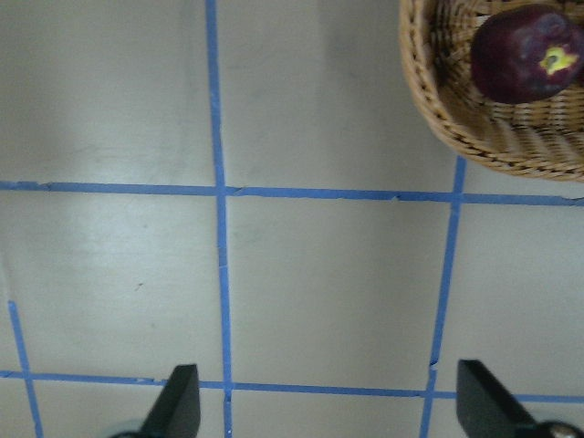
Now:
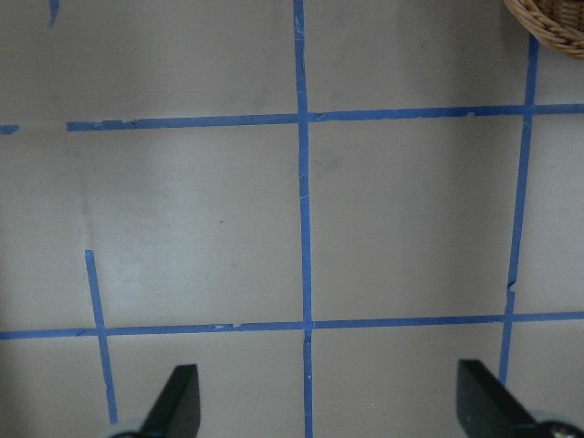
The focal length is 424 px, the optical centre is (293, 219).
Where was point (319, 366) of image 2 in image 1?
[239, 423]
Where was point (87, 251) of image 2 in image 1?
[9, 302]
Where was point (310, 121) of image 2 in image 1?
[229, 195]
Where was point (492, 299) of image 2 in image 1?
[413, 376]
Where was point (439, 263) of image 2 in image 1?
[359, 338]
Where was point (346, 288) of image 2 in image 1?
[265, 355]
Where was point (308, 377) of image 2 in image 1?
[228, 432]
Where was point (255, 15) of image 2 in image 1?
[169, 86]
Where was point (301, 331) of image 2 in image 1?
[221, 391]
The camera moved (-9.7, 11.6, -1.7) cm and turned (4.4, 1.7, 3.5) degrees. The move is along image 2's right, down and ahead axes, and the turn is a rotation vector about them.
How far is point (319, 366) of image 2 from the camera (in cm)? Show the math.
Match in image 1: (239, 423)
Lens distortion: small
Corrected for the turn = (239, 423) rotated by (-4.4, -1.7, -3.5) degrees = (238, 469)
Parallax in y = 469 - 366 = 103 px
Pixels from centre = 469 - 219 = 250 px
Depth = (focal length · move down - pixels from centre · move ahead) / parallax = (424 · 11.6 - 250 · (-1.7)) / 103 = (4918.4 - (-425)) / 103 = 5343.4 / 103 = 51.9 cm
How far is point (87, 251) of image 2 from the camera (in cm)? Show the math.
Match in image 1: (9, 302)
Lens distortion: small
Corrected for the turn = (9, 302) rotated by (-4.4, -1.7, -3.5) degrees = (-9, 357)
Parallax in y = 357 - 251 = 106 px
Pixels from centre = 357 - 219 = 138 px
Depth = (focal length · move down - pixels from centre · move ahead) / parallax = (424 · 11.6 - 138 · (-1.7)) / 106 = (4918.4 - (-234.6)) / 106 = 5153 / 106 = 48.6 cm
